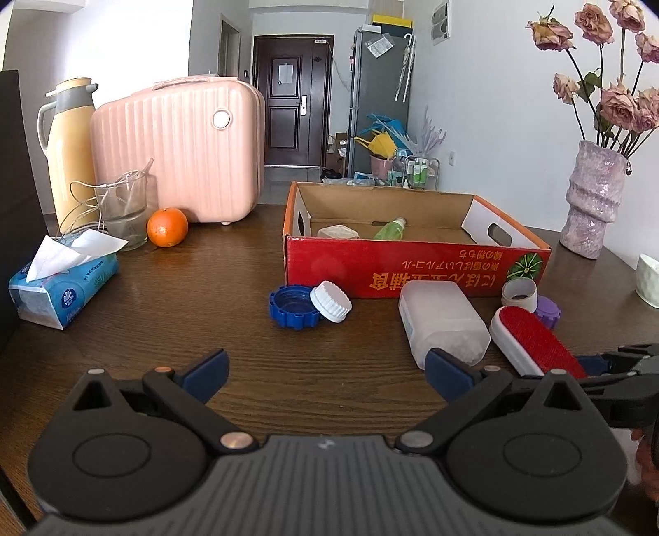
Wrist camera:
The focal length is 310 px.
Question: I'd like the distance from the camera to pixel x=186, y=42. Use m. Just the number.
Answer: 1.85

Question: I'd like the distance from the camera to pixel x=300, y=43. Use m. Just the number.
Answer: 3.59

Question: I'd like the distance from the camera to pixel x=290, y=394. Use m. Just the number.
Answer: 0.22

